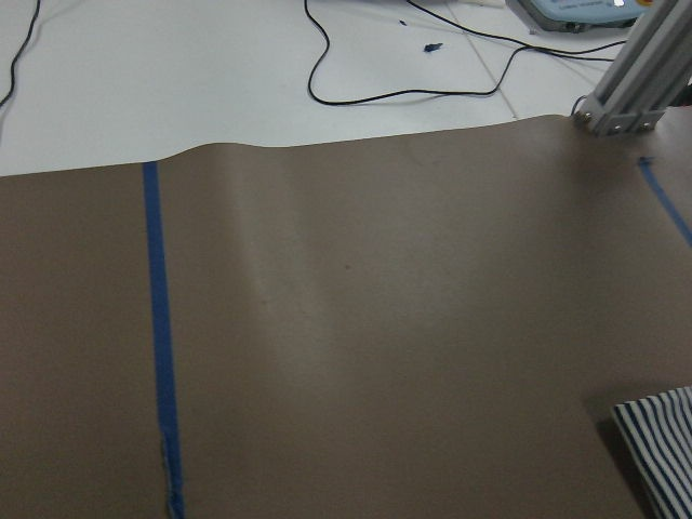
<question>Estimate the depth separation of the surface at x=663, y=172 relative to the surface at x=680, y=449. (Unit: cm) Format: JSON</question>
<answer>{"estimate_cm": 13.3}</answer>
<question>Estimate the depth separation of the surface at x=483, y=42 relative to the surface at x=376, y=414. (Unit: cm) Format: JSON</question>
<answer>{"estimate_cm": 41.0}</answer>
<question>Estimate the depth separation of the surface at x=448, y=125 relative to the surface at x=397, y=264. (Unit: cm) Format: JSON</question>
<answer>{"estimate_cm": 25.1}</answer>
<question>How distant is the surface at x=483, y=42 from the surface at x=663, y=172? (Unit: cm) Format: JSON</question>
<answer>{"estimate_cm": 36.2}</answer>
